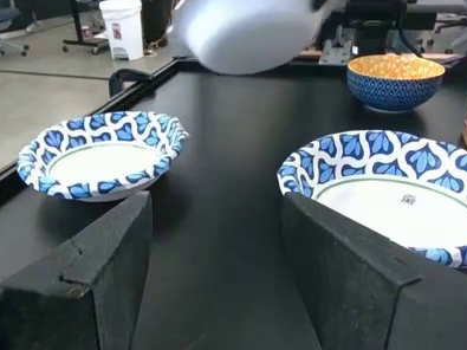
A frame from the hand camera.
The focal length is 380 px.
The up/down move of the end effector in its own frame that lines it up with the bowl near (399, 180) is 102 mm down.
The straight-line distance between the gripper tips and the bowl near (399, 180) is 316 mm.
